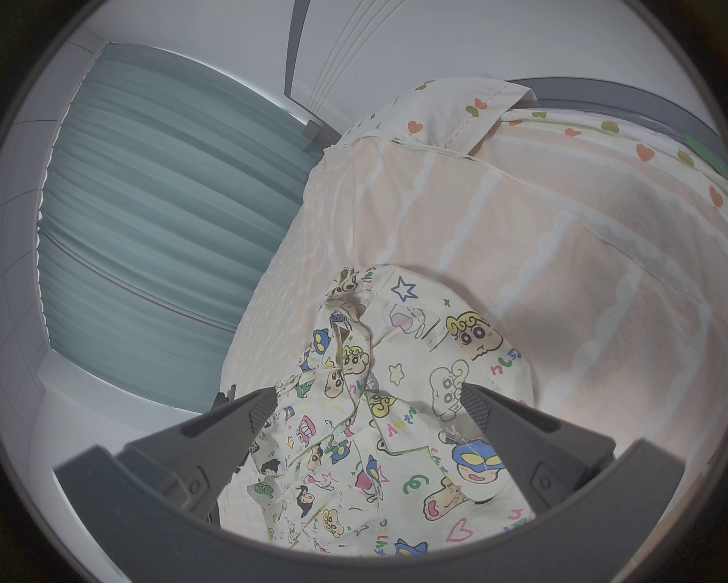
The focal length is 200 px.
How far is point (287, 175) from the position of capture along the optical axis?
1.24 meters

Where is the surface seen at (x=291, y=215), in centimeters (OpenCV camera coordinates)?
(-54.0, -58.0, 137.7)

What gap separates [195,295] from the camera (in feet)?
4.24

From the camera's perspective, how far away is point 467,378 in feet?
0.46

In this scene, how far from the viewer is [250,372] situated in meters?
0.67

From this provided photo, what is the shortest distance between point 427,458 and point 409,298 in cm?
14.2

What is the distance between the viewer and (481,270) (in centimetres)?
16.2

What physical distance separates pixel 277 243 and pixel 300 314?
3.883ft

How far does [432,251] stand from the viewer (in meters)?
0.20

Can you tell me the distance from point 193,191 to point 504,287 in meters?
1.66

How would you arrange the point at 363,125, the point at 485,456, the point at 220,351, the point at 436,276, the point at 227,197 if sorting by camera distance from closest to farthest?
the point at 485,456 < the point at 436,276 < the point at 363,125 < the point at 227,197 < the point at 220,351

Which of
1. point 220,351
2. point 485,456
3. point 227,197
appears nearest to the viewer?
point 485,456

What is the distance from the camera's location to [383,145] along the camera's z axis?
0.23 metres

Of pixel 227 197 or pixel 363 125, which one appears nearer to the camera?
pixel 363 125

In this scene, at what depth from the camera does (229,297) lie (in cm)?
144.5

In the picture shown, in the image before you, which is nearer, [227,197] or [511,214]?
[511,214]

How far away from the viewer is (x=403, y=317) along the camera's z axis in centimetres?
19.5

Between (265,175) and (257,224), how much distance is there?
352mm

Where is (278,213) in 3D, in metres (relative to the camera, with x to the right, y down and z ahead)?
(-0.626, -0.578, 1.330)

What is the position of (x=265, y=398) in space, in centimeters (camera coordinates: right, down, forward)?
(-4.5, 4.9, 7.8)

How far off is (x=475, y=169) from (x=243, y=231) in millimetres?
1522

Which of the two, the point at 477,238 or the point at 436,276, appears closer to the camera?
the point at 477,238

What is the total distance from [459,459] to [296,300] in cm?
47.3
